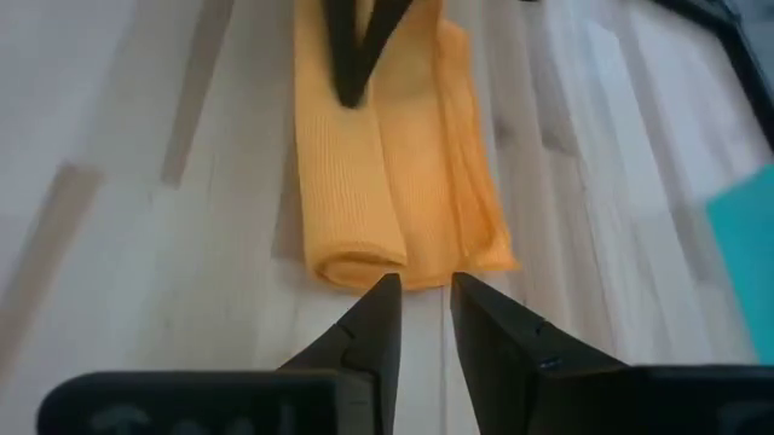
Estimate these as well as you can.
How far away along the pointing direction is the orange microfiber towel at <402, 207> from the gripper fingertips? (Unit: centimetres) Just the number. 10.8
